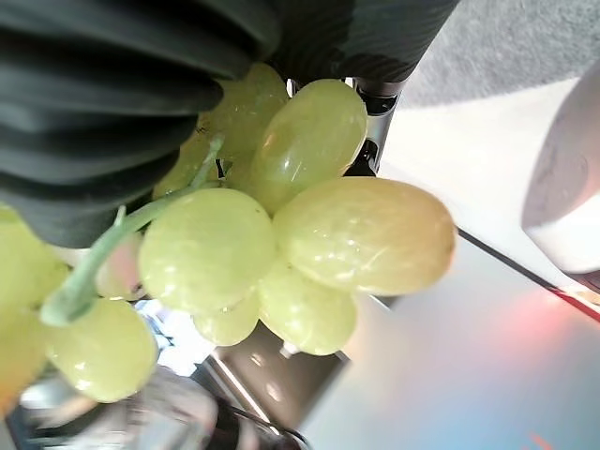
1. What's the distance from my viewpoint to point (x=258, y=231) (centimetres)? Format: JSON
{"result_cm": 8.1}
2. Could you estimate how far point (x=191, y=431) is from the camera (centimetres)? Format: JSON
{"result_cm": 23.5}
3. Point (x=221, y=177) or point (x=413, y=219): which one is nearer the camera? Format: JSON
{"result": "point (x=413, y=219)"}
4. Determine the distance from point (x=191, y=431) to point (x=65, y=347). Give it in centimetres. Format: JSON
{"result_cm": 18.4}
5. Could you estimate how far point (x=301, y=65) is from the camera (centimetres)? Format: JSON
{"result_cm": 8.6}
